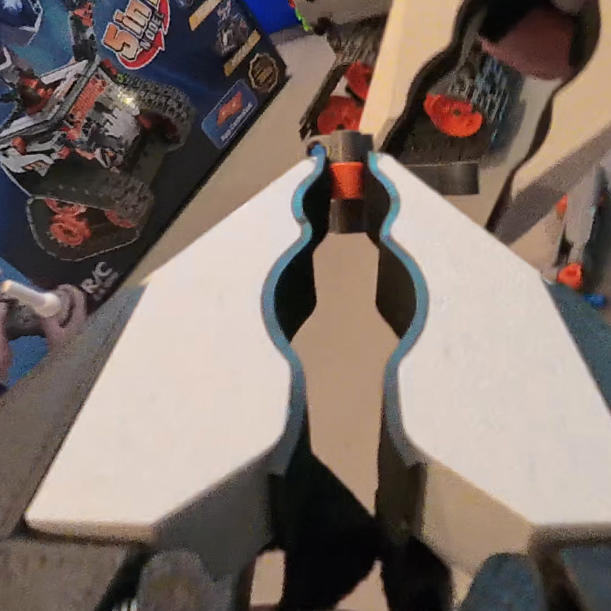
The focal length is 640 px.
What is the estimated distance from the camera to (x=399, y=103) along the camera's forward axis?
0.172m

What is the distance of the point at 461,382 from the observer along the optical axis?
79mm

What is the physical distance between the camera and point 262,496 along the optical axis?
0.073 m

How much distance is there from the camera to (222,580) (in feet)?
0.260

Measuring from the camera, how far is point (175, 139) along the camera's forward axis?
456 millimetres

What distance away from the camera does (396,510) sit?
78 millimetres

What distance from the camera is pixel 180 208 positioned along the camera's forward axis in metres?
0.473

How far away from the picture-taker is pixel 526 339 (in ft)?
0.278

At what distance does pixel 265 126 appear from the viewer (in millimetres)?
490
